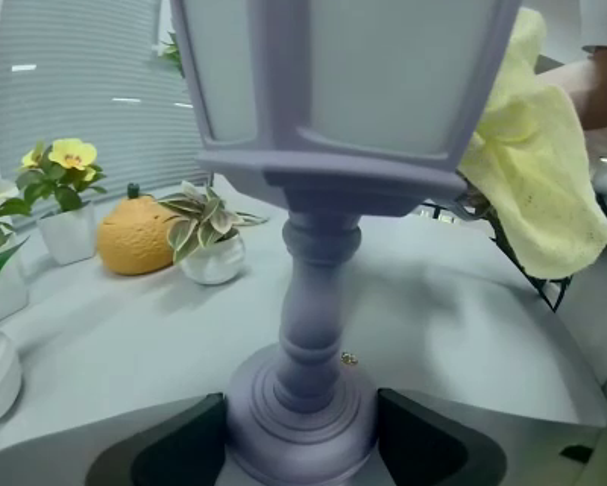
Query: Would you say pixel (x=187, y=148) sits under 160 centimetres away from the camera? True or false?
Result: true
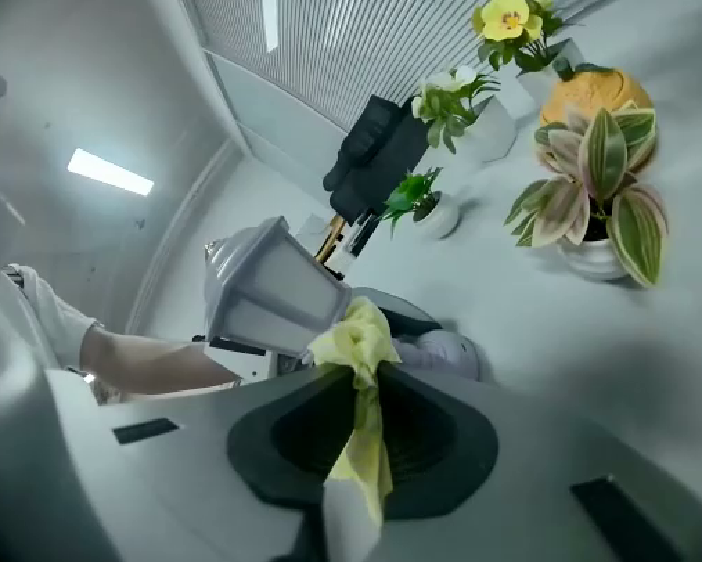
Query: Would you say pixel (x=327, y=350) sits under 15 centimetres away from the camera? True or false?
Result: true
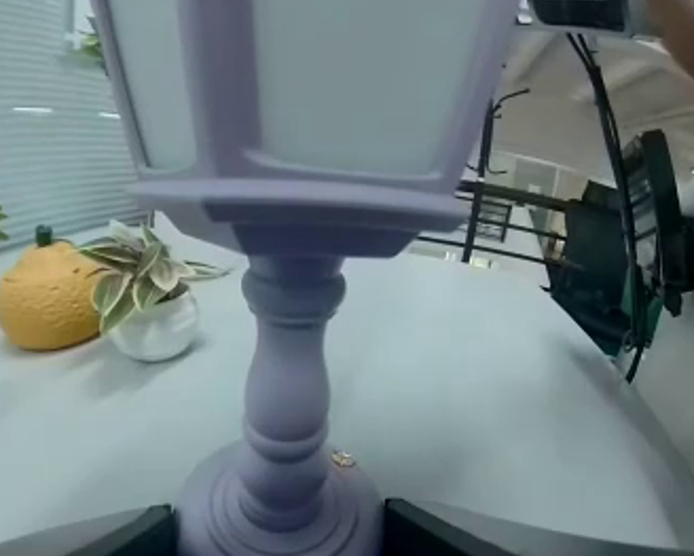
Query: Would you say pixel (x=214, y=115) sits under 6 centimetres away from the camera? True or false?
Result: true
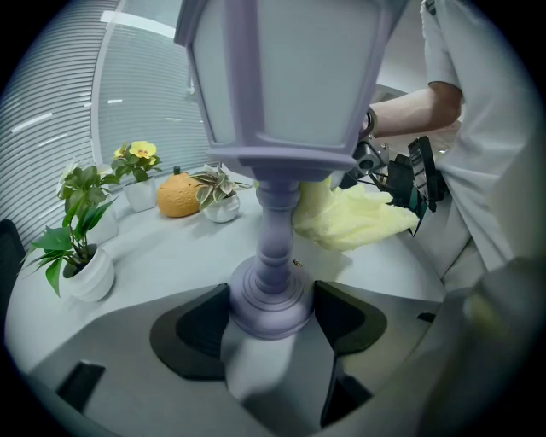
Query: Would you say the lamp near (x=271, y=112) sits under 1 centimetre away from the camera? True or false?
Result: false
